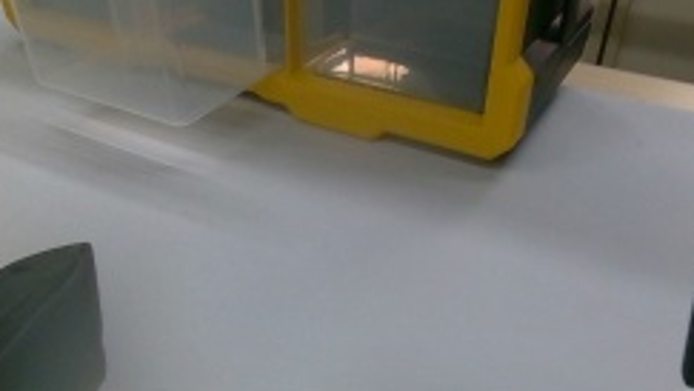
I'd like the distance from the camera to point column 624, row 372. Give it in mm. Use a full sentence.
The camera is separated from point column 624, row 372 by 210 mm.
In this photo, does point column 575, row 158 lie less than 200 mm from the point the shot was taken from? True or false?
false
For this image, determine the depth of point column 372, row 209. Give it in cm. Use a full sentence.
Point column 372, row 209 is at a depth of 29.0 cm.
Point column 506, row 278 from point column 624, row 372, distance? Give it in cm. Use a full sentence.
The distance separating point column 506, row 278 and point column 624, row 372 is roughly 5.7 cm.
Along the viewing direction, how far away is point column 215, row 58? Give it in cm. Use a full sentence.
Relative to the camera, point column 215, row 58 sits at a depth of 31.2 cm.
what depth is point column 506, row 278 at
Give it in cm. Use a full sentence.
The z-distance from the camera to point column 506, row 278 is 25.1 cm.
